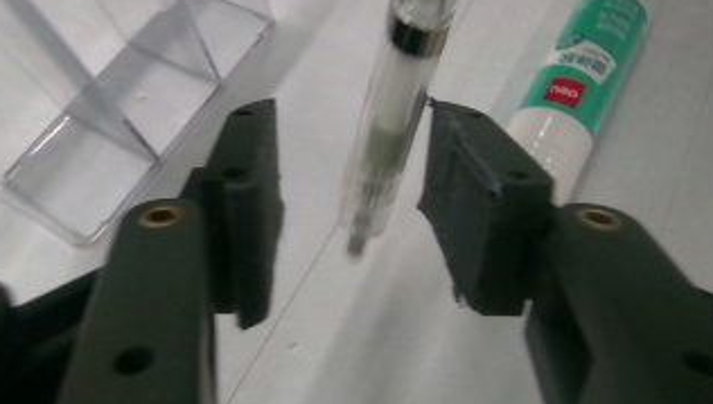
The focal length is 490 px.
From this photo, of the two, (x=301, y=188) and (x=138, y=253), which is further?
(x=301, y=188)

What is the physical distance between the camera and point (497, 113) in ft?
0.601

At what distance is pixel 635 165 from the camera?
0.170 m

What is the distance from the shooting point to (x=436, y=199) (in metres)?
0.109

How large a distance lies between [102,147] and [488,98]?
15.1cm

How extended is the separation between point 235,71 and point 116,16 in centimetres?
6.6

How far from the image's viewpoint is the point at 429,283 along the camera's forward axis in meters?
0.158

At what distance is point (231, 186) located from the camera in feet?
0.265

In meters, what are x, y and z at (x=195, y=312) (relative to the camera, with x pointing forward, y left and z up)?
(0.061, 0.021, -0.014)

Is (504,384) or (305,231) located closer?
(504,384)

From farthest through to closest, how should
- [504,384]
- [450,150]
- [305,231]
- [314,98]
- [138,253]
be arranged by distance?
1. [314,98]
2. [305,231]
3. [504,384]
4. [450,150]
5. [138,253]

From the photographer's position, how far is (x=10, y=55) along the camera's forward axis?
11.6cm

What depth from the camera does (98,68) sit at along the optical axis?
0.141m

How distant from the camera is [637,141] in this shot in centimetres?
17.4

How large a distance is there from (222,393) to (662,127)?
17.1 cm

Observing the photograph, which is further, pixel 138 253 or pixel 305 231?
pixel 305 231

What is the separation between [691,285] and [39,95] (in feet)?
0.494

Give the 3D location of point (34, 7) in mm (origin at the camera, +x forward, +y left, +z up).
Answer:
(116, 81, 49)

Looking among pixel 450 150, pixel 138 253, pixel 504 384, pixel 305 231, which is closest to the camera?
pixel 138 253

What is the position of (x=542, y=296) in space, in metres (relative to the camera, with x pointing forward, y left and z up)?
(0.081, -0.029, -0.015)

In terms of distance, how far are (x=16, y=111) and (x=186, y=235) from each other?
8.7 centimetres

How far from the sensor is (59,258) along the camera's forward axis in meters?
0.171

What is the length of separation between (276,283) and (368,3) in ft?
0.425
